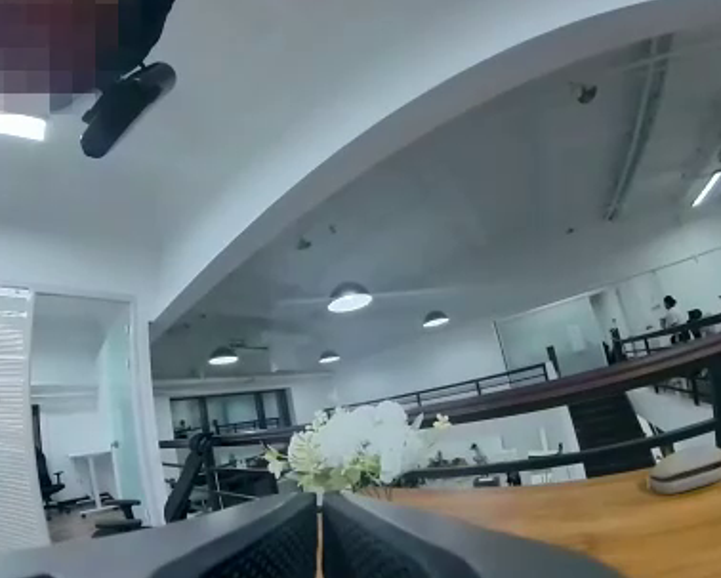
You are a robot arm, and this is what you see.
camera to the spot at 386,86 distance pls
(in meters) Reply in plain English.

It's 1.27 metres away.

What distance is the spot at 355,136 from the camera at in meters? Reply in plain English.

Close to 1.29 metres.

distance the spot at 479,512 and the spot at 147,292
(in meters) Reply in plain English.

About 3.23 metres.

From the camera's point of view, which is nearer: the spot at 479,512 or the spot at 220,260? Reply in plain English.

The spot at 479,512 is nearer.

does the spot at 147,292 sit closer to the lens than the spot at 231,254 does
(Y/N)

N

